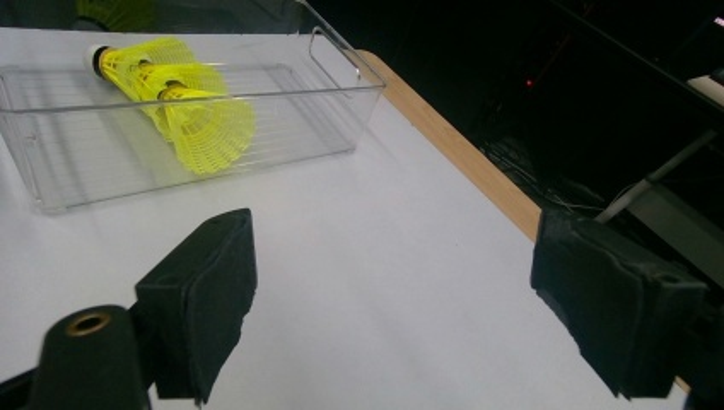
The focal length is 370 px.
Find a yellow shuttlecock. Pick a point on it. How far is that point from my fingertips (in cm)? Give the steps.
Where the fingertips would meet: at (390, 226), depth ~ 11.2 cm
Yellow shuttlecock: at (207, 125), depth ~ 24.0 cm
Ahead = object depth - fingertip depth = 24.0 - 11.2 = 12.8 cm
Right of the fingertips ~ -10.9 cm
Down from the fingertips ~ -5.8 cm
Straight-line distance = sqrt(ahead**2 + right**2 + down**2) = sqrt(12.8**2 + (-10.9)**2 + (-5.8)**2) = 17.8 cm
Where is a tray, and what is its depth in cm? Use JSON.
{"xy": [91, 152], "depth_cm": 20.9}
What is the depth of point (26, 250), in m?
0.21
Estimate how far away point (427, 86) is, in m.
1.50
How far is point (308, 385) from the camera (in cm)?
21.3
